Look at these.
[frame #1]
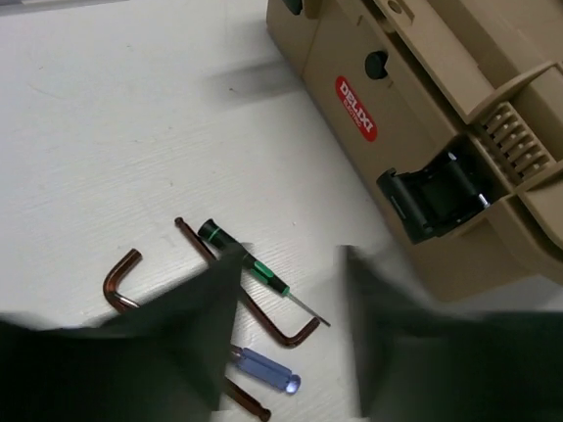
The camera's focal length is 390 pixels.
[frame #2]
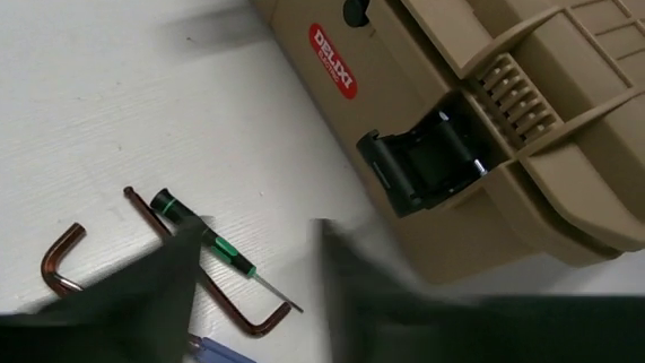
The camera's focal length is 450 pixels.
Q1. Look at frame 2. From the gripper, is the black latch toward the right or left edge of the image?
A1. Right

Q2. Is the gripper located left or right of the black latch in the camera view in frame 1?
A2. Left

